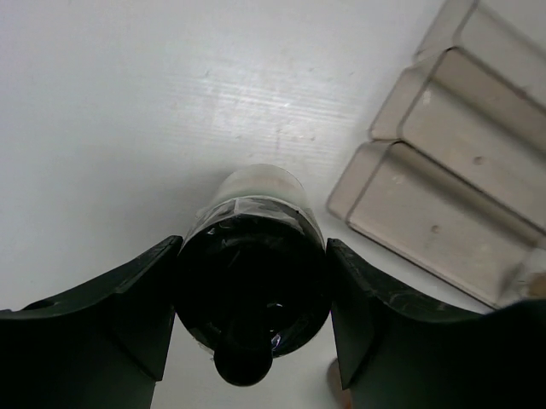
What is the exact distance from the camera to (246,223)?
0.124 m

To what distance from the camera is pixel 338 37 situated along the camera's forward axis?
295 millimetres

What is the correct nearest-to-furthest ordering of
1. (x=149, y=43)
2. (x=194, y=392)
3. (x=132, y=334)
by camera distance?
(x=132, y=334)
(x=149, y=43)
(x=194, y=392)

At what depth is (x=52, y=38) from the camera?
0.274m

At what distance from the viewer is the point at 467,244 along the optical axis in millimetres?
344

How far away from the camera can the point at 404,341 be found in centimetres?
6.2

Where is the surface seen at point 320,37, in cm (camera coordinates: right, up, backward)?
(4.7, 15.0, -29.4)

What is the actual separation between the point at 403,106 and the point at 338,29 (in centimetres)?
9.2

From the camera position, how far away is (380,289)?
0.285 ft

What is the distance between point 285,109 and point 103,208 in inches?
7.40

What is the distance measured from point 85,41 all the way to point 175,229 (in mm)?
177

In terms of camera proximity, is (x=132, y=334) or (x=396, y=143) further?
(x=396, y=143)

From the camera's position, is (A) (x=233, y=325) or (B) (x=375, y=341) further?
(A) (x=233, y=325)

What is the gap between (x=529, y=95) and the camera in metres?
0.319

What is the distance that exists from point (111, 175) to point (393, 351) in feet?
0.951

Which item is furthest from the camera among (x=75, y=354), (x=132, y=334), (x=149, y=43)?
(x=149, y=43)

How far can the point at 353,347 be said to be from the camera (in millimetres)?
99

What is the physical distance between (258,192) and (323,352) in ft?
0.843

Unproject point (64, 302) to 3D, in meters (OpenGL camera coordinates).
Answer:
(-0.047, -0.022, -0.076)

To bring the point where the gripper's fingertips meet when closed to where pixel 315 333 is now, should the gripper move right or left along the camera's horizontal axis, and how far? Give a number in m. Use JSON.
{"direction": "right", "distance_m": 0.025}

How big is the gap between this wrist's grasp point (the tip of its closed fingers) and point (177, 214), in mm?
179

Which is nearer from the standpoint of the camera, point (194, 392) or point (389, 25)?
point (389, 25)

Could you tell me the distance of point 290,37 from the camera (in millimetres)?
291

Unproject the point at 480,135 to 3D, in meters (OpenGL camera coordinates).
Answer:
(0.209, 0.071, -0.323)

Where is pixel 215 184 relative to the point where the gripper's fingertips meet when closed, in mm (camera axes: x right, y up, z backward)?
(-42, 38, -158)

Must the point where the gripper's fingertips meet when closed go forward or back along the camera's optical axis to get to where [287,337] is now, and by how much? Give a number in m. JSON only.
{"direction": "back", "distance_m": 0.019}

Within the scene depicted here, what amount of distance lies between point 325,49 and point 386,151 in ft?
0.356
